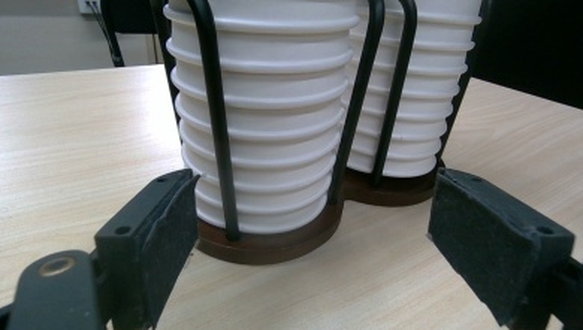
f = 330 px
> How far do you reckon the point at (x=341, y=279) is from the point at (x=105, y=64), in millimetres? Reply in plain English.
The estimated distance from the point at (x=105, y=64) to the point at (x=341, y=279) is 1500 mm.
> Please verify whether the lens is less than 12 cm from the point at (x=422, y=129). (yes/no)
No.
